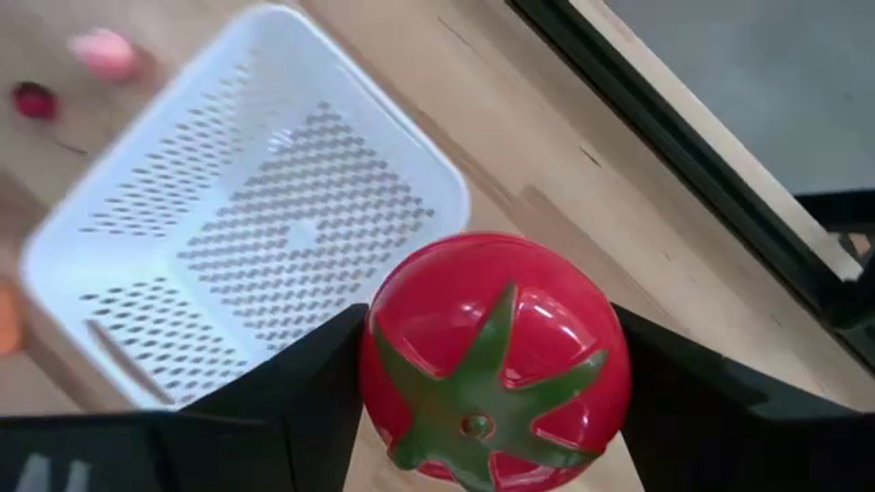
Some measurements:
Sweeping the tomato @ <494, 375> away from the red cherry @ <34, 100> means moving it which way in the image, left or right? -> right
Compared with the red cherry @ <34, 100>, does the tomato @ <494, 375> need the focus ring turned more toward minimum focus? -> yes
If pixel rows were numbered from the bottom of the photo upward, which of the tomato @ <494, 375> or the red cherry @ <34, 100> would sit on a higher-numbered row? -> the red cherry
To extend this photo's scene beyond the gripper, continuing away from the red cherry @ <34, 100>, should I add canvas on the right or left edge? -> right
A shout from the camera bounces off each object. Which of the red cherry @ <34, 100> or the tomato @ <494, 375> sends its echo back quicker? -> the tomato
